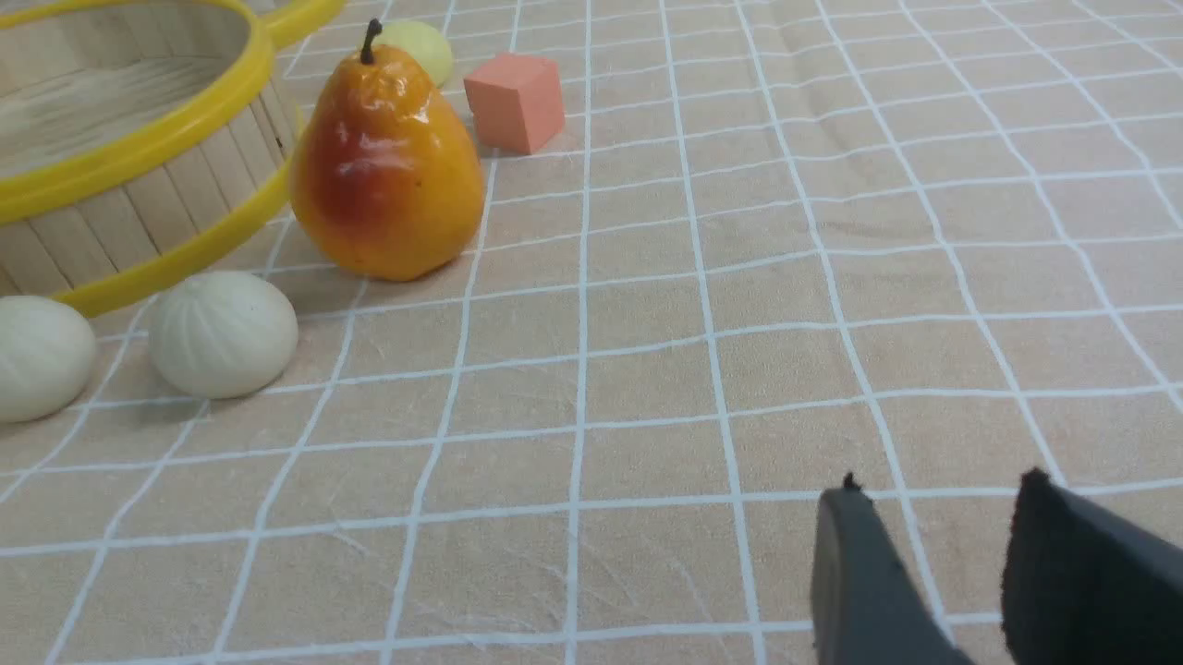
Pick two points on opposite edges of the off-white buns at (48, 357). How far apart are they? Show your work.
Actual span: about 4.5 cm
Endpoints: (48, 299), (48, 414)
Span in pixels = 414 - 299 = 115 px
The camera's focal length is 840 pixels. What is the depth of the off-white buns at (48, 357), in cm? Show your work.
Distance = focal length * actual span / span in pixels = 840 * 4.5 / 115 = 32.9 cm
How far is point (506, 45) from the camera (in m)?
0.549
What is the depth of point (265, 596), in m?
0.260
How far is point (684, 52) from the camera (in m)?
0.501
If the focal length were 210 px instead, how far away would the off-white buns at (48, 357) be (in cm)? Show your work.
Distance = focal length * actual span / span in pixels = 210 * 4.5 / 115 = 8.2 cm
